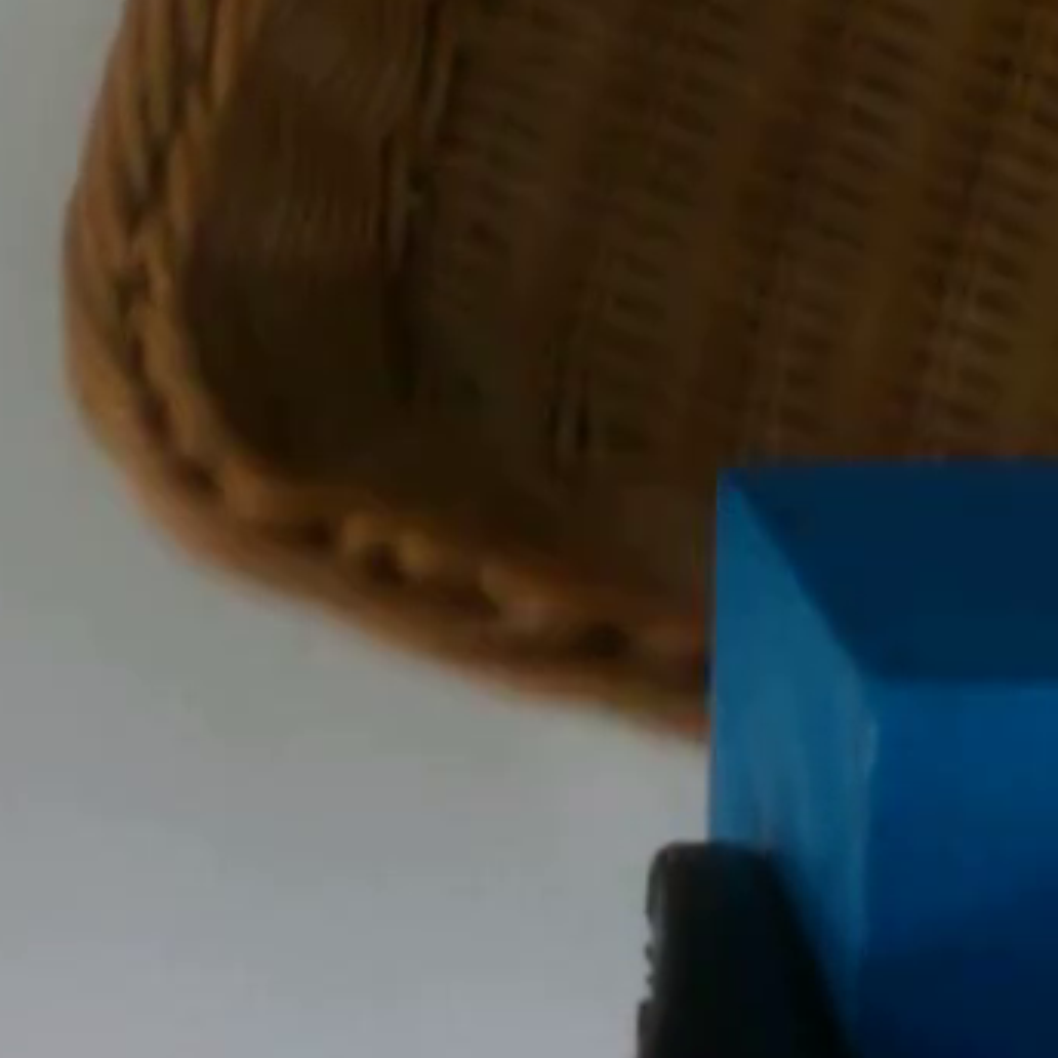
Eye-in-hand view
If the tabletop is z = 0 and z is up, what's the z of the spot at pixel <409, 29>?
Its height is 1.8 centimeters.
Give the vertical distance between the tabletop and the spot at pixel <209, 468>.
It's 6.5 centimeters up.
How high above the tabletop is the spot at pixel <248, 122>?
Its height is 5.5 centimeters.
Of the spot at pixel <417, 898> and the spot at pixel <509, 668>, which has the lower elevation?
The spot at pixel <417, 898> is lower.
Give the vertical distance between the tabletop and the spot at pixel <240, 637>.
Its height is 0.0 centimeters.
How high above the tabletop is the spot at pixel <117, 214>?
It's 6.4 centimeters up.
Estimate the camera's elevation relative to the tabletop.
The camera is at 26.6 centimeters.
